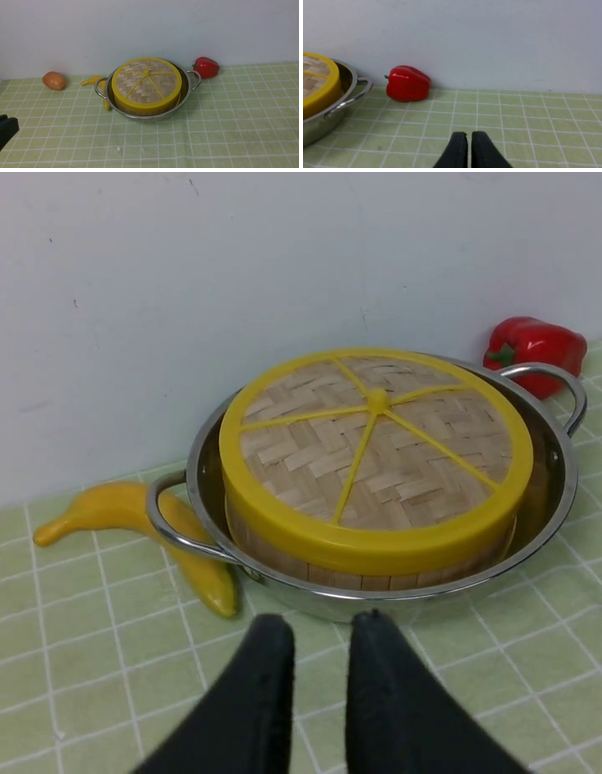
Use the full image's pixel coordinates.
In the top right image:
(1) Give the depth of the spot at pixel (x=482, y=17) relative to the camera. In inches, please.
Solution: Looks like 20.2 in.
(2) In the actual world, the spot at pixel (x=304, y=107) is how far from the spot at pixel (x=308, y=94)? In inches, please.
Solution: About 1.1 in apart.
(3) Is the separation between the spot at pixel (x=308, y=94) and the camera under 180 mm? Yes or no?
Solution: no
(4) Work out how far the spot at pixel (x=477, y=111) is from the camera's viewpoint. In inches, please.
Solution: It's roughly 20.8 in from the lens.
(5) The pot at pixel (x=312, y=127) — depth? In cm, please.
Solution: 41.2 cm.
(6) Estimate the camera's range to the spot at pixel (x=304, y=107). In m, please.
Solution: I'd estimate 0.414 m.
